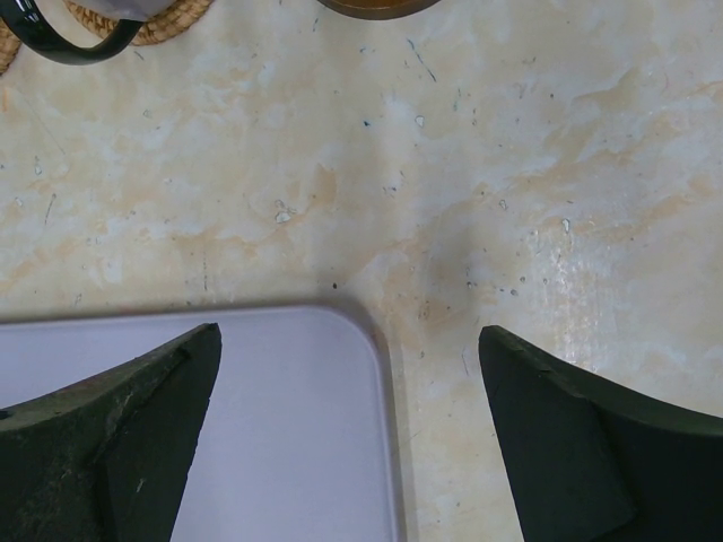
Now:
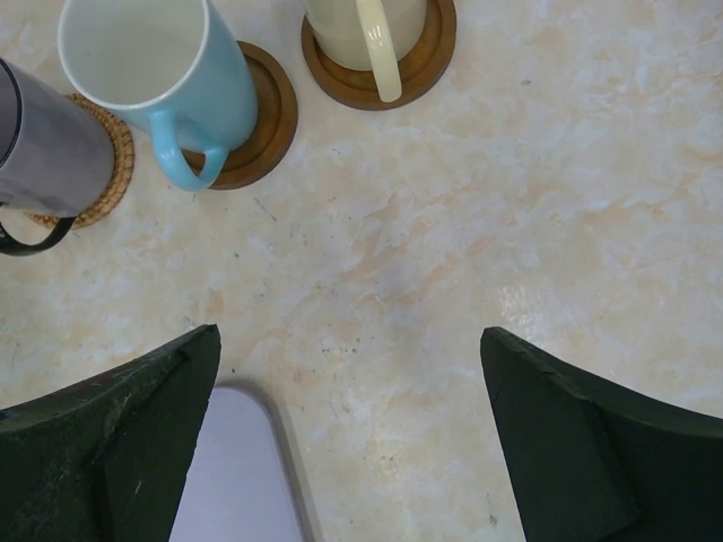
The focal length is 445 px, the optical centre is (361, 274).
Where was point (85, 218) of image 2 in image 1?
[153, 30]
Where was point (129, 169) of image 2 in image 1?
out of view
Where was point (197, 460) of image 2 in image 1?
[269, 388]
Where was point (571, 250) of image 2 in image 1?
out of view
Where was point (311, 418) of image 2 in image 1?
[431, 369]
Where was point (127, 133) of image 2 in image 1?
out of view
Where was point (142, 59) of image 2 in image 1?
out of view
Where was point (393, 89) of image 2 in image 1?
out of view
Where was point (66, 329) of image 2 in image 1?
[115, 186]
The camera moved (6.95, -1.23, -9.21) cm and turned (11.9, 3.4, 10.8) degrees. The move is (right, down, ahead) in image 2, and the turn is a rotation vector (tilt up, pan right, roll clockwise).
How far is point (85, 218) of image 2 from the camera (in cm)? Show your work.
Same point in image 1: (153, 30)
Lens distortion: small
Without the rotation = (153, 30) rotated by (-11.9, -3.4, -10.8) degrees = (105, 175)
Shift in y = 175 - 218 = -43 px
Pixels from centre = 175 - 274 = -99 px
Depth = (focal length · move down - pixels from centre · move ahead) / shift = (445 · (-1.23) - (-99) · (-9.21)) / (-43) = (-547.35 - 911.79) / (-43) = -1459.14 / (-43) = 33.9 cm
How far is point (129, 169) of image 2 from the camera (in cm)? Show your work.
Same point in image 1: out of view, so can't triangulate
Depth ≈ 33.1 cm
